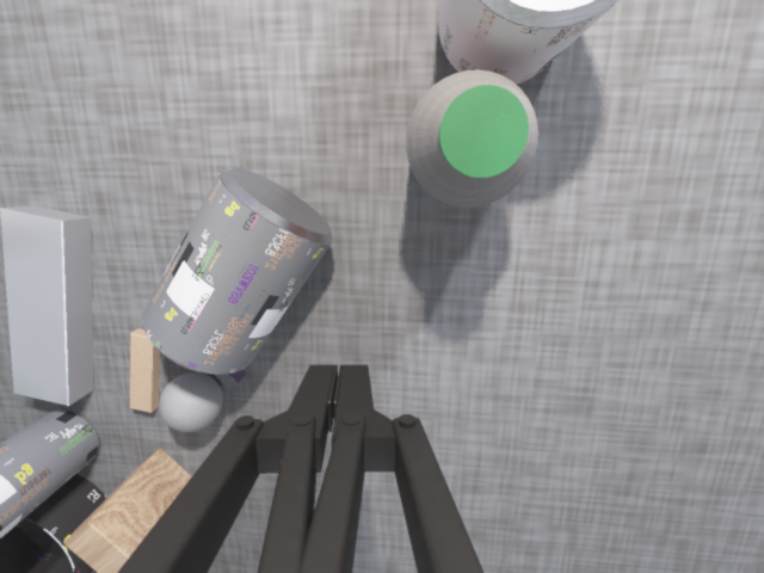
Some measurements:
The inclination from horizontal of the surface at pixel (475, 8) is 90 degrees.
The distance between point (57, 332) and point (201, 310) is 15 centimetres.
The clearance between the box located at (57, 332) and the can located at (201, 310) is 7 centimetres.
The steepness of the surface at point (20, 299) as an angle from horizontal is 0 degrees.
